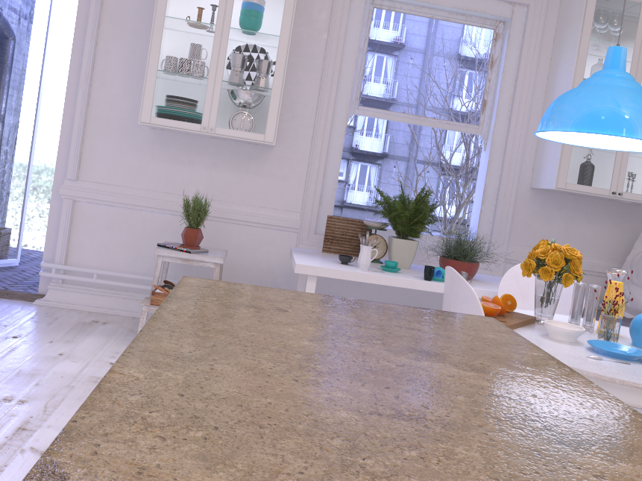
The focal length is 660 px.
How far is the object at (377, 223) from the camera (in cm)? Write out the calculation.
Edge pixels: (363, 222), (388, 225)
Physical size ≈ 16.1 cm
Size in the image = sqrt((388 - 363)^2 + (225 - 222)^2) = 25 px
Depth = focal length * physical size / size in the image = 660 * 16.1 / 25 = 425.0 cm
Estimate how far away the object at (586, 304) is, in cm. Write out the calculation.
Edge pixels: (595, 284), (588, 332)
Physical size ≈ 19.7 cm
Size in the image = sqrt((595 - 588)^2 + (332 - 284)^2) = 49 px
Depth = focal length * physical size / size in the image = 660 * 19.7 / 49 = 265.3 cm
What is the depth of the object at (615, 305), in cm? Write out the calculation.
Edge pixels: (619, 269), (608, 341)
Physical size ≈ 29.6 cm
Size in the image = sqrt((619 - 608)^2 + (341 - 269)^2) = 73 px
Depth = focal length * physical size / size in the image = 660 * 29.6 / 73 = 267.6 cm
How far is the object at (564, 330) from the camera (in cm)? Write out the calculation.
Edge pixels: (544, 324), (585, 332)
Physical size ≈ 15.3 cm
Size in the image = sqrt((585 - 544)^2 + (332 - 324)^2) = 42 px
Depth = focal length * physical size / size in the image = 660 * 15.3 / 42 = 240.4 cm
